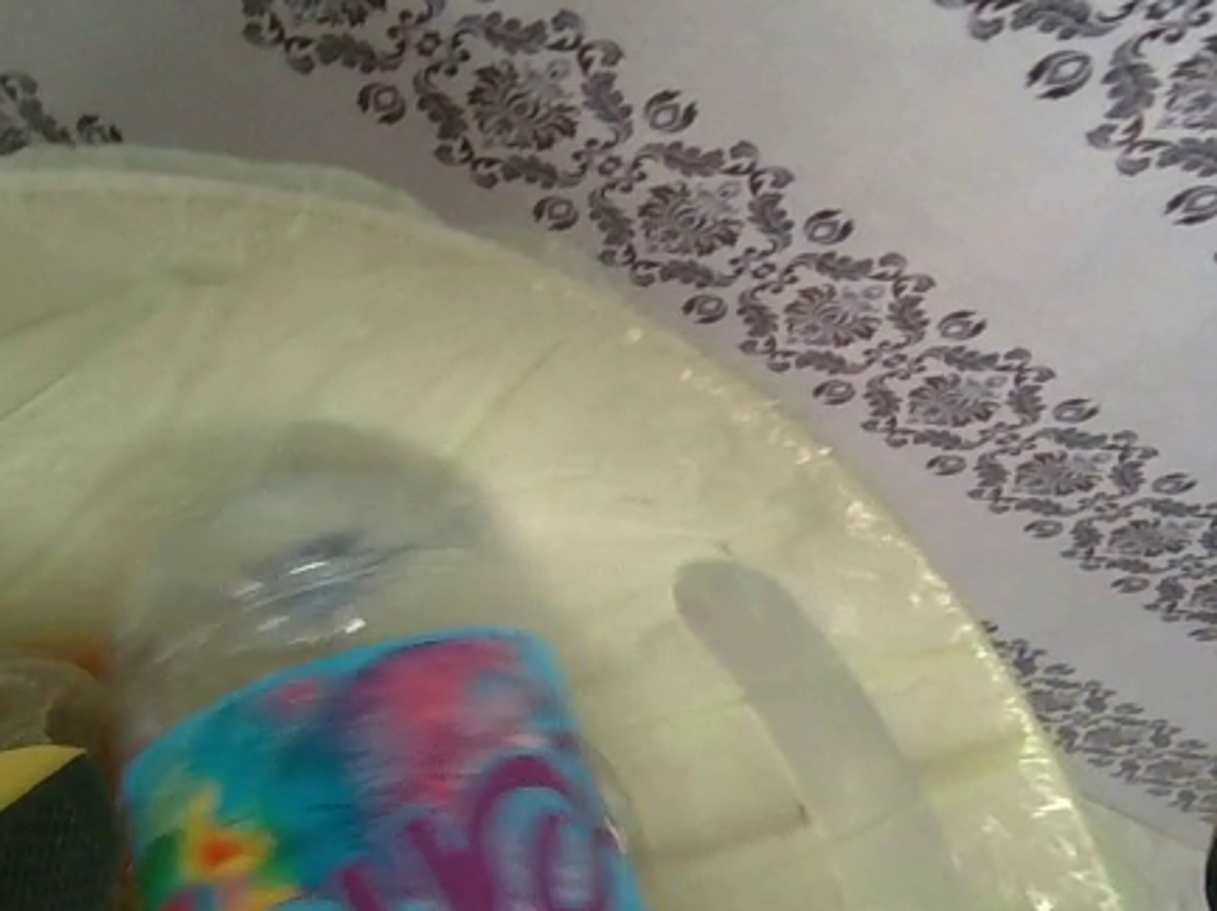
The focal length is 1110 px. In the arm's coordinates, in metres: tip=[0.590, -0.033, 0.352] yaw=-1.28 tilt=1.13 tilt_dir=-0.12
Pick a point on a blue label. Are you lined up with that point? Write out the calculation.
Blue label: at (378, 850)
Where the gripper would land, going straight down: (320, 884)
Gap right in the picture ≈ 0.005 m
Gap up in the picture ≈ 0.004 m
Picture right, in the arm's axes = (cos(yaw), sin(yaw)) = (cos(-1.28), sin(-1.28)) = (0.287, -0.958)
Picture up, in the arm's axes = (-sin(yaw), cos(yaw)) = (0.958, 0.287)
Move = gap right * picture right + gap up * picture up = 0.005 * (0.287, -0.958) + 0.004 * (0.958, 0.287) = (0.005, -0.004) m
New position = tip + move = (0.590, -0.033) + (0.005, -0.004) = (0.595, -0.037) m
Length of the move = sqrt(0.005^2 + (-0.004)^2) = 0.006 m
Lined up (within 0.02 m)? 0.006 < 0.02, so yes
